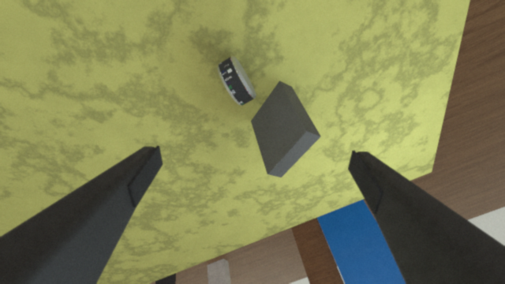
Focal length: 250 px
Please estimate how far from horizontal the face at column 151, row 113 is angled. 0°.
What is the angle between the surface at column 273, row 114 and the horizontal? 90°.
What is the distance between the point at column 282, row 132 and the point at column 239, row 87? 11.7 cm.
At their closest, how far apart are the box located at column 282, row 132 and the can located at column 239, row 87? 5.5 cm.
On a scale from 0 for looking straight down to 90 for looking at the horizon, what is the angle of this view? 46°.
